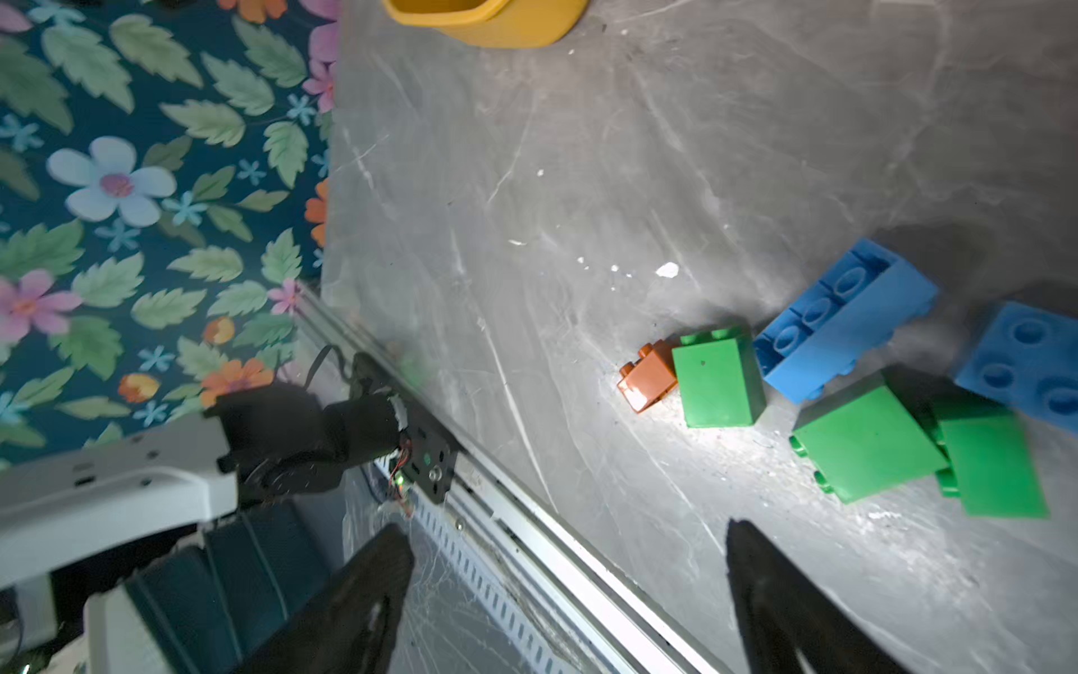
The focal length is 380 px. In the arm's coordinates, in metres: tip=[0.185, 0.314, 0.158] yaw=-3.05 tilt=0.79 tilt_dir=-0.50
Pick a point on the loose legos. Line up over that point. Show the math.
Loose legos: pixel (720, 378)
Going straight down, the gripper lands at: (709, 423)
Error right in the picture ≈ 0.005 m
Error up in the picture ≈ 0.021 m
Picture right, in the arm's axes = (cos(yaw), sin(yaw)) = (cos(-3.05), sin(-3.05)) = (-0.996, -0.091)
Picture up, in the arm's axes = (-sin(yaw), cos(yaw)) = (0.091, -0.996)
Move = error right × picture right + error up × picture up = 0.005 × (-0.996, -0.091) + 0.021 × (0.091, -0.996) = (-0.003, -0.021) m
Target = tip + move = (0.185, 0.314) + (-0.003, -0.021) = (0.182, 0.293) m
Length of the move = √((-0.003)² + (-0.021)²) = 0.021 m
Lined up already (within 0.02 m)? 0.021 ≥ 0.02, so no
